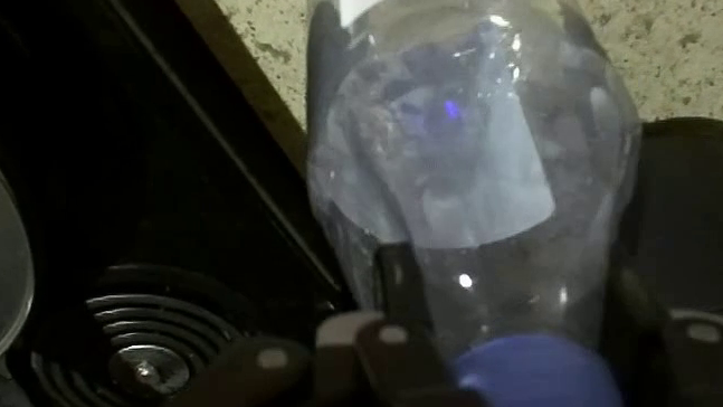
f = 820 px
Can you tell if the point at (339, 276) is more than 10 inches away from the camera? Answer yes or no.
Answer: yes
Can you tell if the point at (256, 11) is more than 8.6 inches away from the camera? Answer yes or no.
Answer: yes
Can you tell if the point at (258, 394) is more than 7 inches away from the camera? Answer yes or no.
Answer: no
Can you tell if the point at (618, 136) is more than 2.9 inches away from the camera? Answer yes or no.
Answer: yes
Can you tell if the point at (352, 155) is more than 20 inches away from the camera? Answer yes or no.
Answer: no
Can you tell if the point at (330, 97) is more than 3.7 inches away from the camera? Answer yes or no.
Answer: yes
